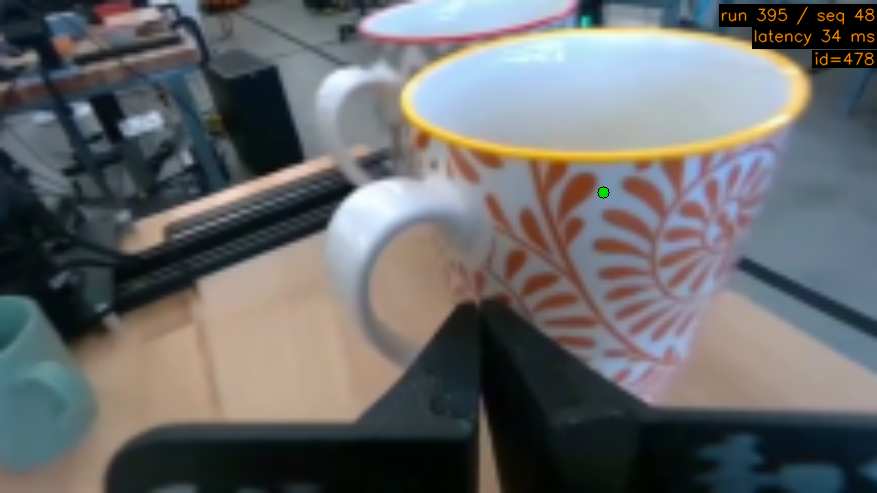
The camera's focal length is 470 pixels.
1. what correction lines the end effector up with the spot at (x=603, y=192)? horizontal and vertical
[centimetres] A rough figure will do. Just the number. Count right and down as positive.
(3, -3)
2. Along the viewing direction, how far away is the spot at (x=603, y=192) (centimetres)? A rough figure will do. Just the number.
10
